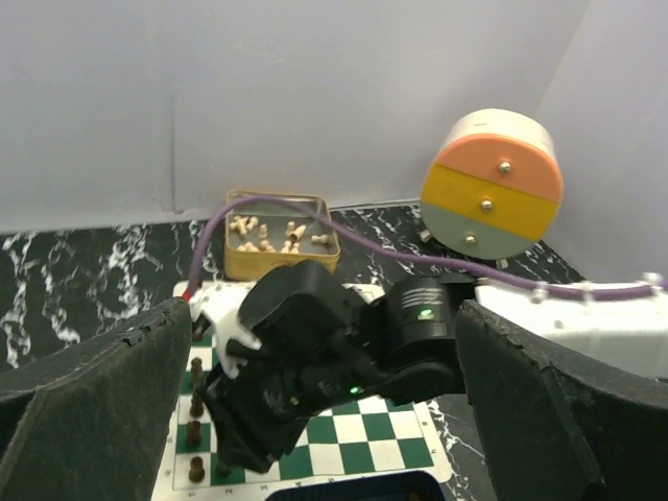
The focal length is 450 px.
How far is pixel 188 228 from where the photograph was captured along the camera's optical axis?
79.6 cm

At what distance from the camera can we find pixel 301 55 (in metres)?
0.745

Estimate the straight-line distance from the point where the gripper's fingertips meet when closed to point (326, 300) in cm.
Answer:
15.2

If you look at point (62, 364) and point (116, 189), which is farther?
point (116, 189)

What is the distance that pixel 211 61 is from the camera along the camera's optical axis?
69.4 cm

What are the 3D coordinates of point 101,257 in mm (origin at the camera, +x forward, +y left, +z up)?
(697, 363, -11)

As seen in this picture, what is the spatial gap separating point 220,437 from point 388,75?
26.76 inches

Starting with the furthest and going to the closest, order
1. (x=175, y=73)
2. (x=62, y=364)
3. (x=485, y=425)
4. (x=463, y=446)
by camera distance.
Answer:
(x=175, y=73)
(x=463, y=446)
(x=485, y=425)
(x=62, y=364)

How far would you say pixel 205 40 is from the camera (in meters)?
0.673

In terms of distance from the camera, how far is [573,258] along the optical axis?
3.178 ft

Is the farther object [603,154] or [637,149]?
[603,154]

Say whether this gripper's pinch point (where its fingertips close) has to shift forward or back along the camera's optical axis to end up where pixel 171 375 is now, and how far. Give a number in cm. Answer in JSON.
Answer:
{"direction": "back", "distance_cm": 2.0}

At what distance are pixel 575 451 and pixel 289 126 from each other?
79.0 centimetres

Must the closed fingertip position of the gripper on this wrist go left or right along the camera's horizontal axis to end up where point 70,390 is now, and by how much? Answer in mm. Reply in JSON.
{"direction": "left", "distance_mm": 42}

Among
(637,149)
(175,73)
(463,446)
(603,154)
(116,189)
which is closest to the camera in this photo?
(463,446)

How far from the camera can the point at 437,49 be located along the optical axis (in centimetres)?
83.9

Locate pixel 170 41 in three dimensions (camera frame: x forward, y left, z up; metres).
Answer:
(0.654, 0.238, 0.305)

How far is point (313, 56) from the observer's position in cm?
75.5

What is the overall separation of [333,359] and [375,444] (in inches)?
10.87

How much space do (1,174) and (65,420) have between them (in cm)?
76.0

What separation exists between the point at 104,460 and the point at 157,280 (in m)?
0.632

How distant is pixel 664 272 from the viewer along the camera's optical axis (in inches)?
31.78

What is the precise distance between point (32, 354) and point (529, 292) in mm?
565

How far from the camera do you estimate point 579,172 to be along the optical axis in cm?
93.8

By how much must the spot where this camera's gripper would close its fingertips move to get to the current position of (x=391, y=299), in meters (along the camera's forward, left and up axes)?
(0.184, -0.047, -0.017)

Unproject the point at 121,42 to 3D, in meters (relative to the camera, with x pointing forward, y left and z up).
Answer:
(0.630, 0.300, 0.294)

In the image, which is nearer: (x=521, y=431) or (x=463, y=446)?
(x=521, y=431)
